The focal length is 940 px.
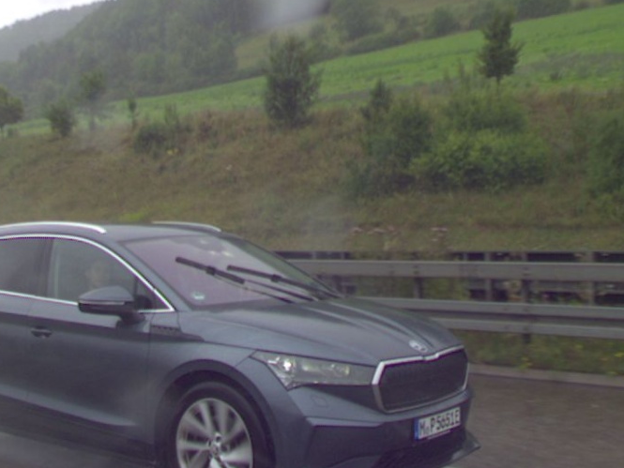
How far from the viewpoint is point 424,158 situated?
40.1 metres

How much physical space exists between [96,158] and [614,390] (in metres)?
58.0

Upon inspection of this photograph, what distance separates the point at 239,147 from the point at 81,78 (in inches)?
854

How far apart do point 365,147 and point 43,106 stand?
127ft

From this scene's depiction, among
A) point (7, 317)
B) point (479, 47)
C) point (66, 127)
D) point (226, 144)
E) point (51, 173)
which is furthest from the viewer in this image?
point (66, 127)

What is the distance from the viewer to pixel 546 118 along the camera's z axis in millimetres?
43479

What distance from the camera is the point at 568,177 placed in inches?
1451

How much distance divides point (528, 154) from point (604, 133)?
9.93 ft

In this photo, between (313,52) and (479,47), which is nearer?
(479,47)

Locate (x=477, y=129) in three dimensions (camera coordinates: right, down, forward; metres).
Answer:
(6.75, -4.21, 39.61)

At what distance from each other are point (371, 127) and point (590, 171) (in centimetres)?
1165

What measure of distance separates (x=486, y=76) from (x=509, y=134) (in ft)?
22.2

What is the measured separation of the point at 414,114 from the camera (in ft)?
134

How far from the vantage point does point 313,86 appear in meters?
54.0

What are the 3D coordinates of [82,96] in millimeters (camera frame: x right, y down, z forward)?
(-17522, -10189, 69516)

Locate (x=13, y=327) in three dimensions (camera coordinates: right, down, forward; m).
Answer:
(-2.02, 0.62, 6.18)

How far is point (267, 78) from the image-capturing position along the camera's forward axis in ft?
175

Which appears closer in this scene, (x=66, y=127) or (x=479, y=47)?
(x=479, y=47)

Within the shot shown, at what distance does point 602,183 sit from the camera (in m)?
34.3

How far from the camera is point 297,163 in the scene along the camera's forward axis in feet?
159

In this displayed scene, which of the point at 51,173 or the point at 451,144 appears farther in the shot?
the point at 51,173

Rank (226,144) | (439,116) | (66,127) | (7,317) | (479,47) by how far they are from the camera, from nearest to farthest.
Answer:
(7,317), (439,116), (479,47), (226,144), (66,127)

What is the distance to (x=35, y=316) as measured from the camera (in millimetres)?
6028
